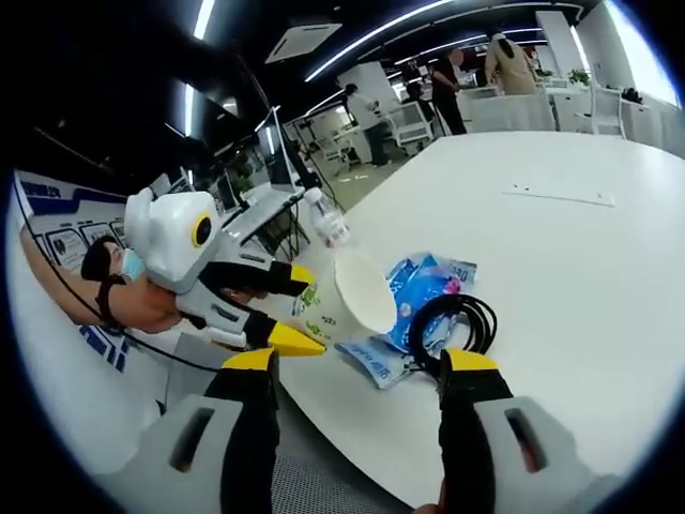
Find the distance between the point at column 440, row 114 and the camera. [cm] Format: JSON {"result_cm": 239.2}
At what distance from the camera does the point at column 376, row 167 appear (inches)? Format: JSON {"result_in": 156.0}
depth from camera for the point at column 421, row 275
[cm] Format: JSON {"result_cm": 31.0}
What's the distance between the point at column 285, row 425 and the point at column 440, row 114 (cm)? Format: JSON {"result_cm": 319.5}
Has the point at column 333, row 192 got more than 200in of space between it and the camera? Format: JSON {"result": false}
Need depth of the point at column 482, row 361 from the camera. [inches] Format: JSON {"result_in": 3.1}
